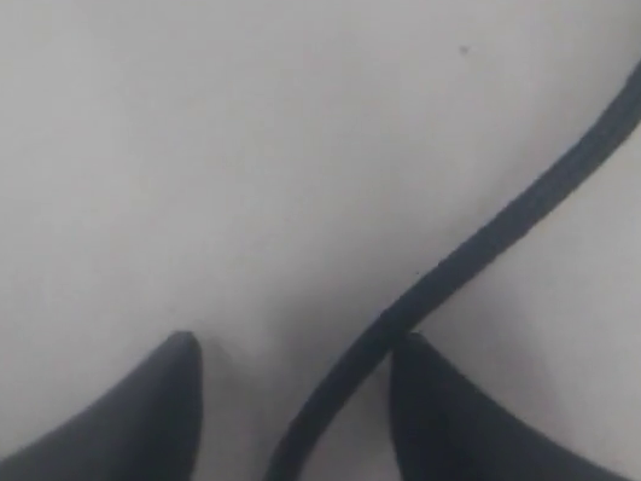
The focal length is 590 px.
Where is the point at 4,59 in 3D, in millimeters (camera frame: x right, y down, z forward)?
(-81, -46, 151)

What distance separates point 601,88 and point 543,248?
4.1 centimetres

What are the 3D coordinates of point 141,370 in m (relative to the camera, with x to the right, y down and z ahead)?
(-0.029, 0.021, 0.096)

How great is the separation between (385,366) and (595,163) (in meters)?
0.07

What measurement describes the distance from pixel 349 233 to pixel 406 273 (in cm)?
1.6

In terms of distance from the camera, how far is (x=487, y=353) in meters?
0.14

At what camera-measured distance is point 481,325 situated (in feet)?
0.45

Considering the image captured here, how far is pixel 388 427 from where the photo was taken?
0.14 metres

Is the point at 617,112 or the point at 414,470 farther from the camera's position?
the point at 617,112

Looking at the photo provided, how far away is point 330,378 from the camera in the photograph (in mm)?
137

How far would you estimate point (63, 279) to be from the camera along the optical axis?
144 millimetres

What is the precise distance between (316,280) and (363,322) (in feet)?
0.05

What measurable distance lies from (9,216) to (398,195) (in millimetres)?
96

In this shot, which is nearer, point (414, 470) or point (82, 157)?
point (414, 470)

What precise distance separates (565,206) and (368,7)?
67 mm

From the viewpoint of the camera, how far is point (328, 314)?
140 mm

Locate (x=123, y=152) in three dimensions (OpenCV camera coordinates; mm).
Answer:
(-49, -22, 147)

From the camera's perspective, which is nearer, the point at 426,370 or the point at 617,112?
the point at 426,370

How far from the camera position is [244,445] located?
5.39 inches

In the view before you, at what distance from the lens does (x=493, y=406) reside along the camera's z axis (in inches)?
3.49

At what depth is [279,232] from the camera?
14.2 cm
